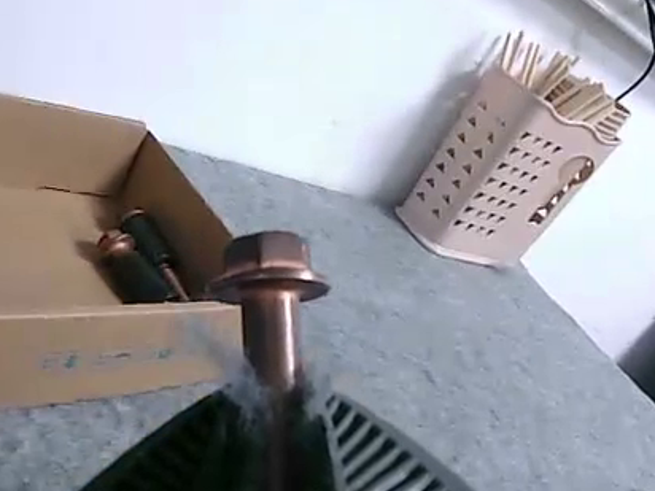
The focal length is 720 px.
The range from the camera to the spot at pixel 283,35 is 52.7 cm.
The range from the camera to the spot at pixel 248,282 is 13.2 cm.
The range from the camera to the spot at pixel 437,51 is 60.9 cm.
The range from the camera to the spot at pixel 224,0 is 48.9 cm.
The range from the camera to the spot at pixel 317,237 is 54.7 cm.
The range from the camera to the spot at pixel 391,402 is 41.0 cm.
